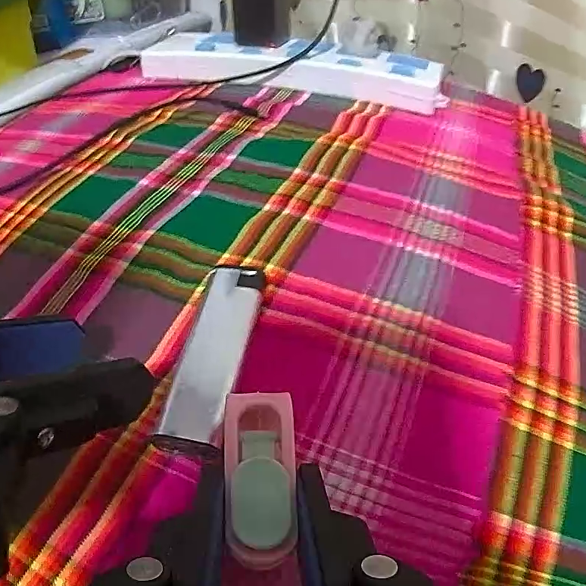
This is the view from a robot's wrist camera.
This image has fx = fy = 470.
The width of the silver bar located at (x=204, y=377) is 0.8 inches.
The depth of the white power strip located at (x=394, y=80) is 11.2 inches.
